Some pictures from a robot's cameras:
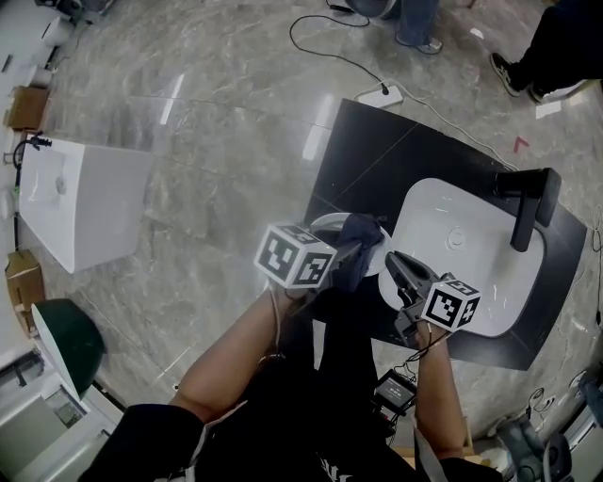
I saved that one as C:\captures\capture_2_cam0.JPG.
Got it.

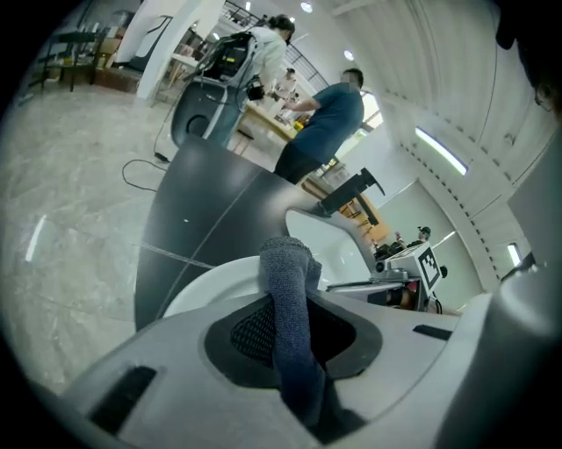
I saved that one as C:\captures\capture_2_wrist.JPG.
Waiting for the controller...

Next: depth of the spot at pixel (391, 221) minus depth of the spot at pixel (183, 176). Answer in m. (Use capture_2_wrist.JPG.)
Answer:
Estimated 3.010 m.
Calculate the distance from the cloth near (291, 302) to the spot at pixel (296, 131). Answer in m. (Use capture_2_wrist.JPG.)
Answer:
Roughly 1.734 m.
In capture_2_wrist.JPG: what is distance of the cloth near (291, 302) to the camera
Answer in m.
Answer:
The cloth near (291, 302) sits about 0.077 m away.
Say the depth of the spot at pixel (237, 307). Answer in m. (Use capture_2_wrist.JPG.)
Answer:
0.079 m.
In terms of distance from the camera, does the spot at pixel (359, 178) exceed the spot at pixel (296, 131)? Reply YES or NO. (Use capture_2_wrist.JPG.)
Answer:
NO
